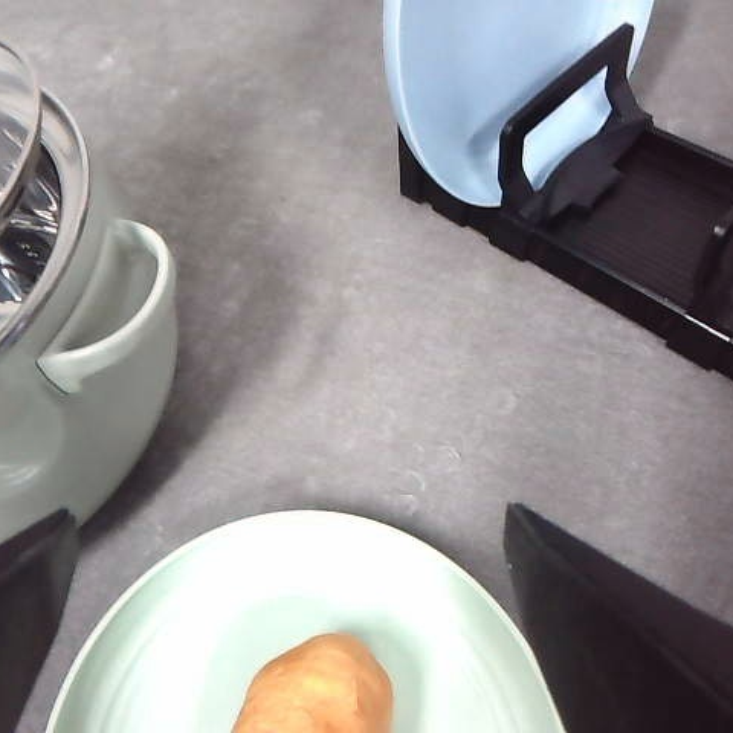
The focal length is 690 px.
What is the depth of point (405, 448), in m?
0.34
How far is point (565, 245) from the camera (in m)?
0.36
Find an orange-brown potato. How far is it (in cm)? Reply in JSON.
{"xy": [327, 686], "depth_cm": 24.0}
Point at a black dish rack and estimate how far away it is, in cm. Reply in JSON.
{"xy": [646, 220], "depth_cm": 38.4}
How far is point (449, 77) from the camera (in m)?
0.35
